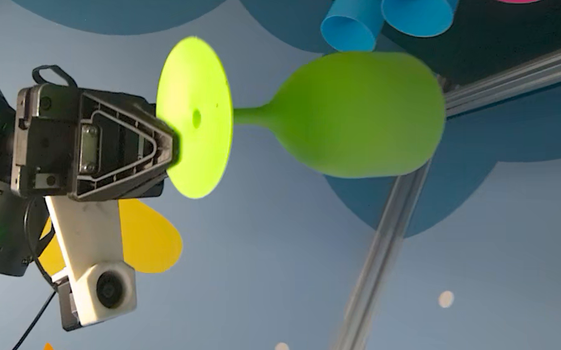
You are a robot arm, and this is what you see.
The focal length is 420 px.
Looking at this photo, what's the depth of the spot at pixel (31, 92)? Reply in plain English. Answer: The depth is 23.1 centimeters.
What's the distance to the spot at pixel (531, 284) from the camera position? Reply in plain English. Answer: About 56.7 centimeters from the camera.
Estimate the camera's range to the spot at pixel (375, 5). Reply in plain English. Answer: I'd say 59.3 centimeters.
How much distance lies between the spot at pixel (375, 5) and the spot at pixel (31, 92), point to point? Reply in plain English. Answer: 49.3 centimeters or so.
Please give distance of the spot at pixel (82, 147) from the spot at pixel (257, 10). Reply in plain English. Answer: 64.8 centimeters
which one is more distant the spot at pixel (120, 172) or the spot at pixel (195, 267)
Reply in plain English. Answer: The spot at pixel (195, 267) is the farther one.
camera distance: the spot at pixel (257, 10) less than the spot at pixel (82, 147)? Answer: Nope.
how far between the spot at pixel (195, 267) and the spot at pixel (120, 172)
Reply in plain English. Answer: I get 51.5 centimeters.
